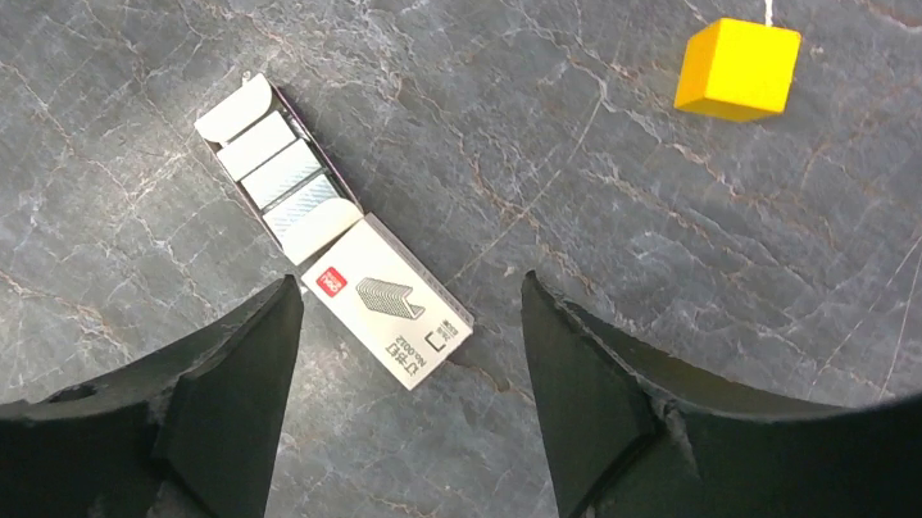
<question>How much more forward travel do the fingers need to be level with the small white printed staple box near (x=367, y=278)? Report lengths in centimeters.</question>
<answer>approximately 2.3 centimeters</answer>
<question>With a tolerance of 1.9 centimeters, is the gripper pointed at the small white printed staple box near (x=367, y=278)?</question>
<answer>no</answer>
